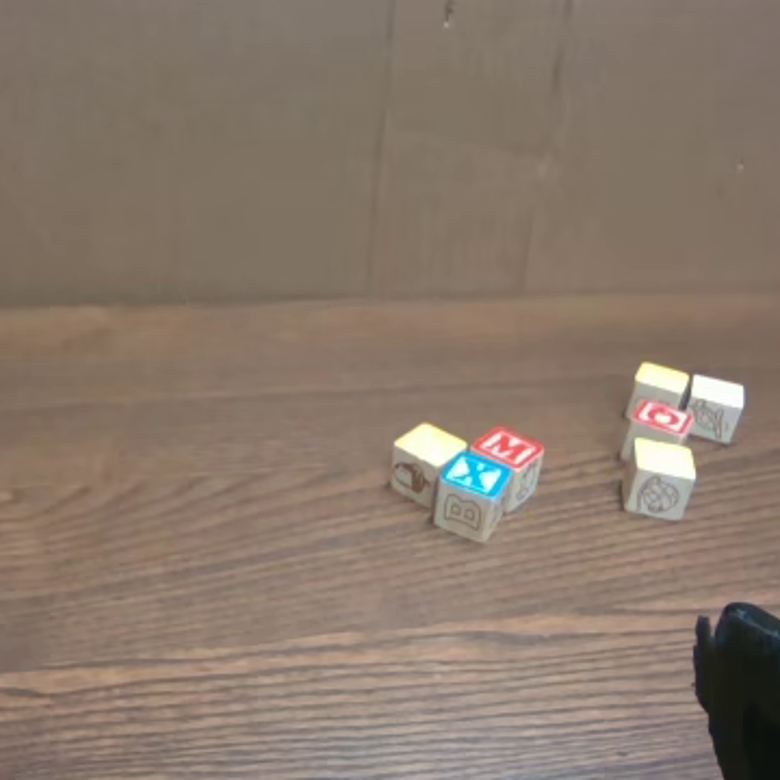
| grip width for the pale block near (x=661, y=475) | 3.3cm |
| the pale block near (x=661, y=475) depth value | 37.0cm |
